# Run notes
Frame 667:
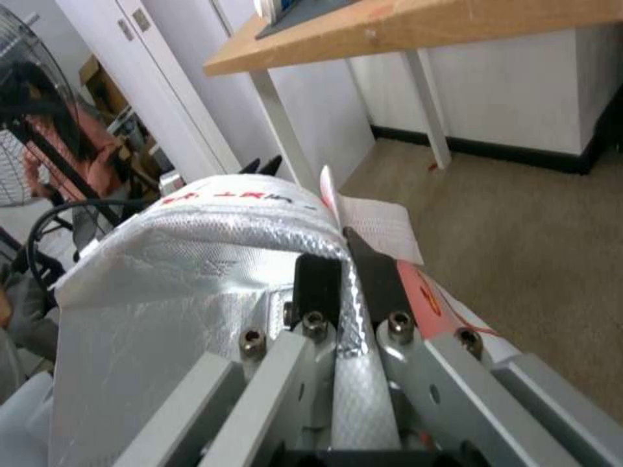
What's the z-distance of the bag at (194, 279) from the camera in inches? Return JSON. {"value_in": 7.1}
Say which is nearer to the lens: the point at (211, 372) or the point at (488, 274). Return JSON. {"value": "point at (211, 372)"}
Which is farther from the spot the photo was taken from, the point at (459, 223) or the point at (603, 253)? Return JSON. {"value": "point at (459, 223)"}
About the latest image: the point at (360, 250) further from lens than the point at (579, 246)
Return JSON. {"value": false}
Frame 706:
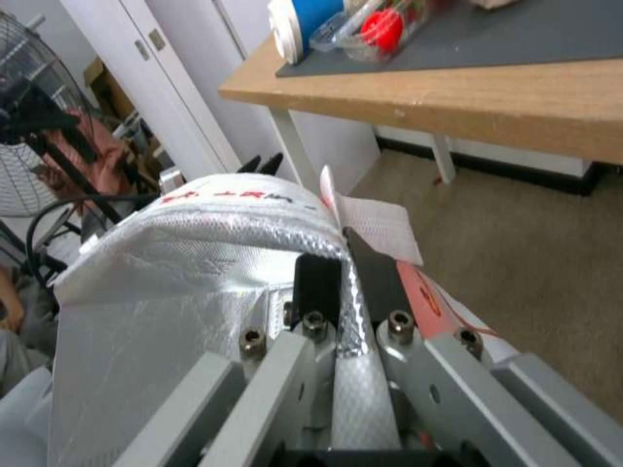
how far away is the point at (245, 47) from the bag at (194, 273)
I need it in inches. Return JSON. {"value_in": 44.8}
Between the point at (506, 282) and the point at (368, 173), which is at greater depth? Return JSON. {"value": "point at (368, 173)"}
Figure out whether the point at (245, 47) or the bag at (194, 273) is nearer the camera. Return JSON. {"value": "bag at (194, 273)"}
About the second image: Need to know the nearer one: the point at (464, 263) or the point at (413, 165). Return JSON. {"value": "point at (464, 263)"}
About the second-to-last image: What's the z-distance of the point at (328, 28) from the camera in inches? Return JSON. {"value_in": 11.6}
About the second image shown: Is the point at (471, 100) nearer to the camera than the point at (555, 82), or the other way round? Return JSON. {"value": "point at (555, 82)"}
